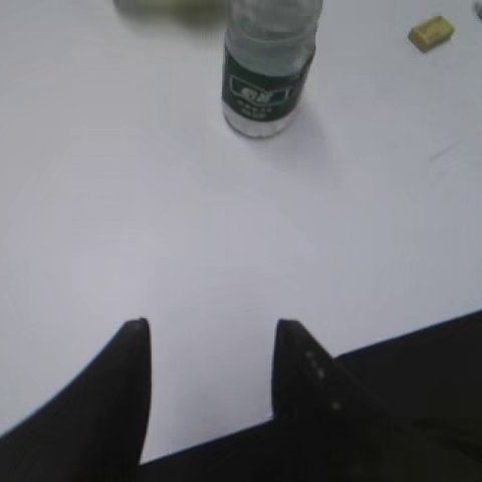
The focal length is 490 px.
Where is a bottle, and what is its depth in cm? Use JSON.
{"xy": [271, 34], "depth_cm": 29.7}
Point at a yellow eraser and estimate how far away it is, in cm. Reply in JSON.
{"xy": [436, 30], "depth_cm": 42.5}
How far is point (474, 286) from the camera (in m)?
0.348
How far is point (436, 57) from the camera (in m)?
0.428
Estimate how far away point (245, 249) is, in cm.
35.7
